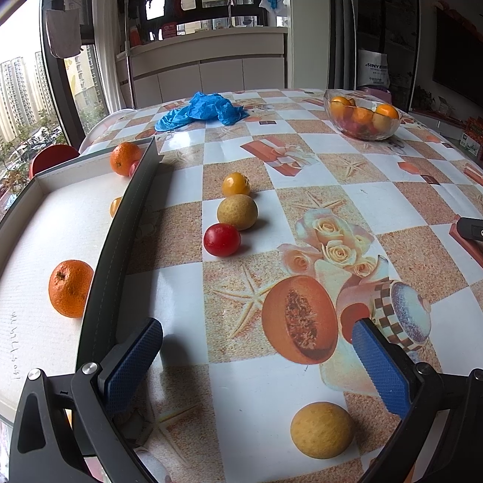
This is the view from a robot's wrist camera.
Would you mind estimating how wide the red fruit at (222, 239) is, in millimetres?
Probably around 23 mm.
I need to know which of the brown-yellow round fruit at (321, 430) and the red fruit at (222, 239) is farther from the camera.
That would be the red fruit.
